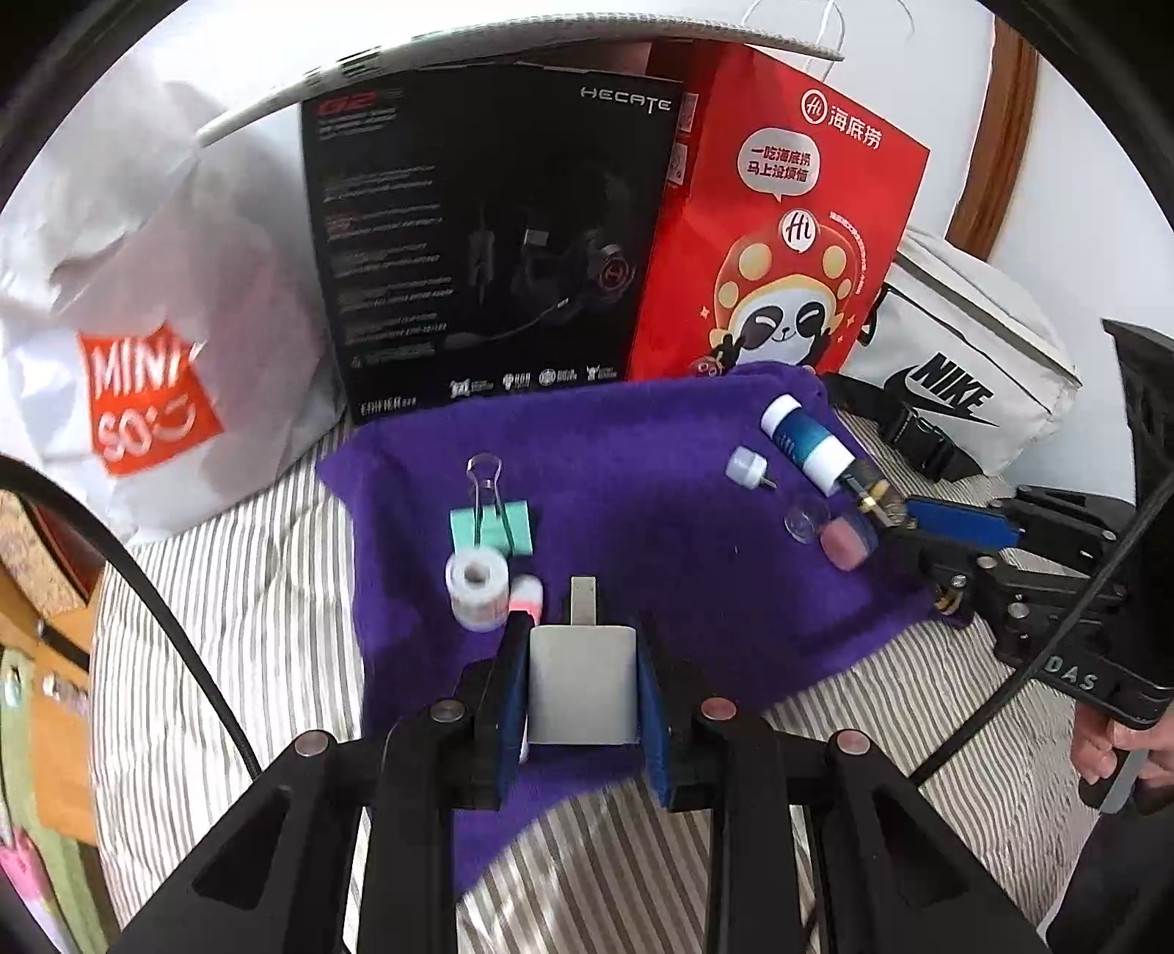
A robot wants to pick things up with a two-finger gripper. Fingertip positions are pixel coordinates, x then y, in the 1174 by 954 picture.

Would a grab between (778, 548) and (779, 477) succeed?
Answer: No

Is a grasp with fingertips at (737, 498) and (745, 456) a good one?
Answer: Yes

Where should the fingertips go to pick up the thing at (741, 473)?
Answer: [[699, 467], [796, 492]]

